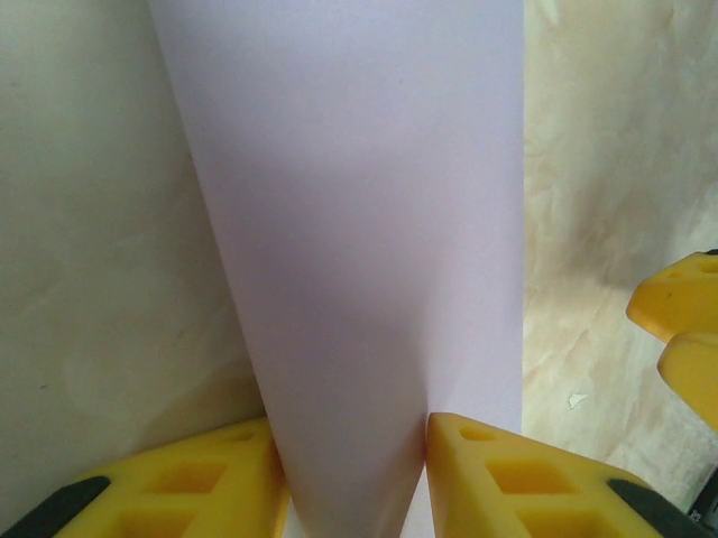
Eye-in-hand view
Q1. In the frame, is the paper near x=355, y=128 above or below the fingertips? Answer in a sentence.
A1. In the frame, the paper near x=355, y=128 is above the fingertips.

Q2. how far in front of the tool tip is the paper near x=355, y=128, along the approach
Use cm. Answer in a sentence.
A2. The remaining forward travel before the fingers are even with the paper is 1.5 centimetres.

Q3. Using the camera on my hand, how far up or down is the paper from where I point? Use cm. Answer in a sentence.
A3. From the hand camera's perspective, the paper is offset from the gripper centerline by 6.0 centimetres up.

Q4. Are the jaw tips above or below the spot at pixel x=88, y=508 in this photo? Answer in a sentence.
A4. In the photo, the jaw tips are above the spot at pixel x=88, y=508.

